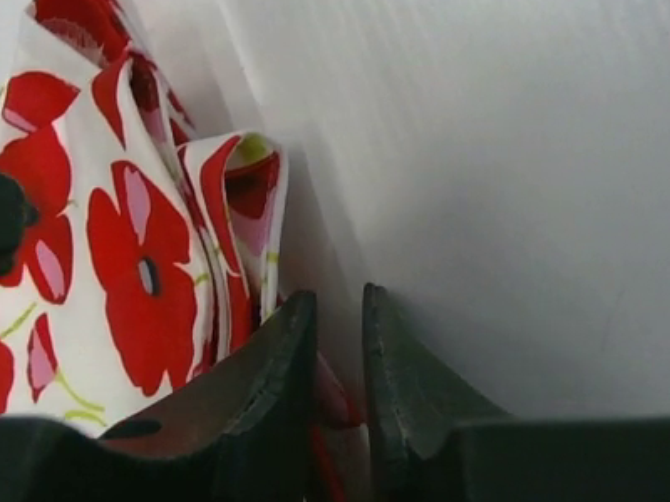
Depth reading at the floral skirt @ 134,246 in cm? Answer: 17.5cm
Find out if the point at 508,109 is farther than 5cm from the camera Answer: yep
Which one is closer to the lens, the point at 123,40 or the point at 493,365, in this image? Answer: the point at 493,365
Camera-to-point at 483,159 range in cm? Answer: 11.7cm
Tell me the distance between the camera and the point at 545,184. Measure in cm. Answer: 11.1cm
